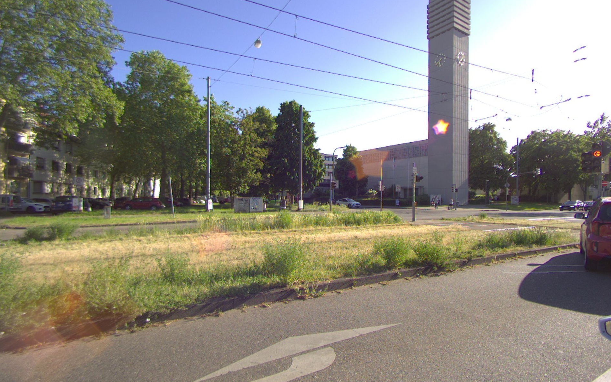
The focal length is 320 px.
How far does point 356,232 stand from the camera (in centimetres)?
1109

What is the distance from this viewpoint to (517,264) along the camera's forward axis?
6.65m

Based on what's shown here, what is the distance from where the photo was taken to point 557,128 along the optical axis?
74.7 m

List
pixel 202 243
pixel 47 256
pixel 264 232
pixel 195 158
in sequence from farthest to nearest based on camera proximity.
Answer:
pixel 195 158
pixel 264 232
pixel 202 243
pixel 47 256

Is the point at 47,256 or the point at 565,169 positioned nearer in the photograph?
the point at 47,256

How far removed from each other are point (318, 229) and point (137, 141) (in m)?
29.4

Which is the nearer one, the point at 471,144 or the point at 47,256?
the point at 47,256

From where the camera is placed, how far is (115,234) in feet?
33.4

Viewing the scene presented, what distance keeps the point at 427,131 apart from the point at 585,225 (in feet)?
188

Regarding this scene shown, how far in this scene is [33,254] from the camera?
6733 mm

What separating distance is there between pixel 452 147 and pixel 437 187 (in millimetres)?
7216

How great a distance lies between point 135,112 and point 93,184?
34.6 meters

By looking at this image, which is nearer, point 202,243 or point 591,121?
point 202,243

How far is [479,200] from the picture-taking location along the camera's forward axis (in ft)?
195

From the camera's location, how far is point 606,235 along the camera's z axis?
6029mm

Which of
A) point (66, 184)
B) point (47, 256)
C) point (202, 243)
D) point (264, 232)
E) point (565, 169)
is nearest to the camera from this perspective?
point (47, 256)

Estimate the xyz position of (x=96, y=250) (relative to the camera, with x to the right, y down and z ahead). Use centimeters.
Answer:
(-490, 134, 742)

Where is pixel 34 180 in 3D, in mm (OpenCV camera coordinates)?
(-36028, -1377, 42280)

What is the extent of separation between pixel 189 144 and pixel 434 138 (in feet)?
141

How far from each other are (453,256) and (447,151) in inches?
2168

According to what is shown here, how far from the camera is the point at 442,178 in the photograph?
188 feet

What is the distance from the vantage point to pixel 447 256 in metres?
6.53

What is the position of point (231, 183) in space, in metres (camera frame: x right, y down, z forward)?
(-7.99, -0.71, 34.18)
